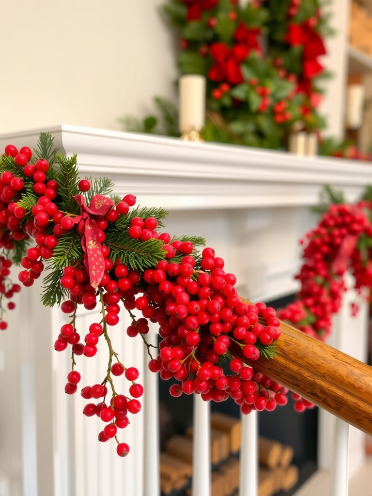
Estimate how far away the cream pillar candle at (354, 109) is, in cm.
200.0
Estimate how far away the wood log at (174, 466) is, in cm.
136.4
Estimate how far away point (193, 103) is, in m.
1.081
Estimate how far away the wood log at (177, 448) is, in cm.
138.7
